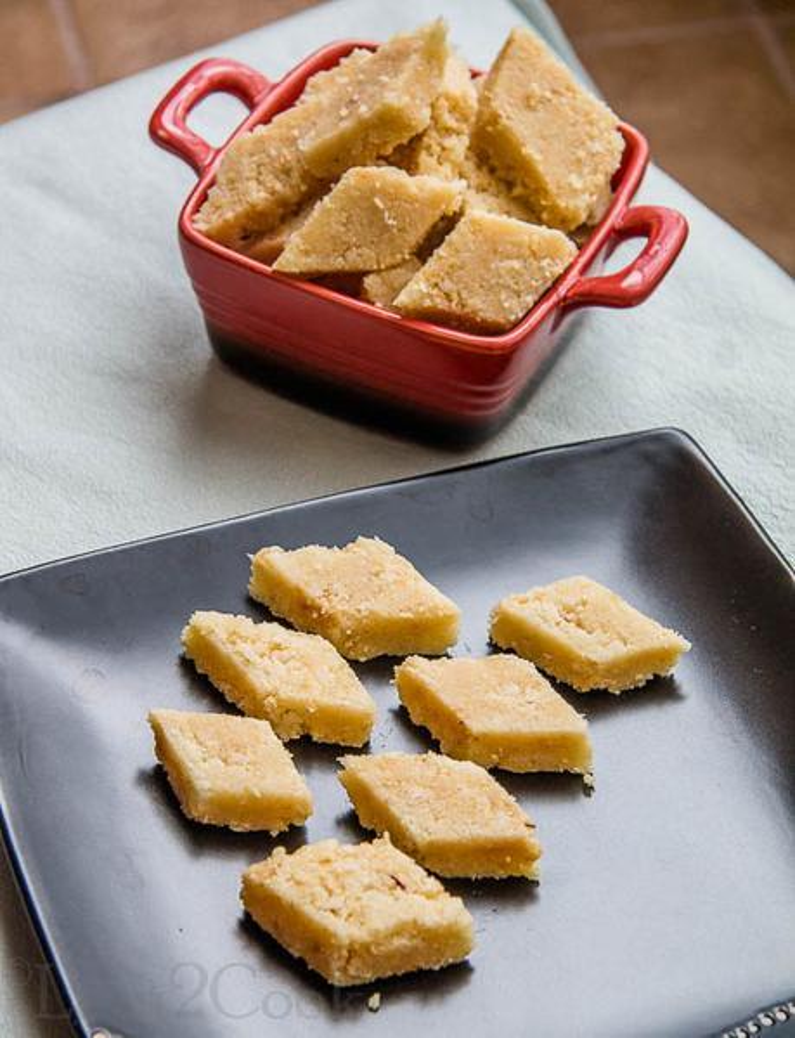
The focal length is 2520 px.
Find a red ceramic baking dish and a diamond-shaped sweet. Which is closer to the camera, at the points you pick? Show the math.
Red ceramic baking dish: at (368, 331), depth: about 62.9 cm
Diamond-shaped sweet: at (357, 910), depth: about 52.1 cm
Comparison: 52.1 < 62.9
Answer: diamond-shaped sweet
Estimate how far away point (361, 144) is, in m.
0.63
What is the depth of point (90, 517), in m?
0.64
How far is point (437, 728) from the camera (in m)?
0.57
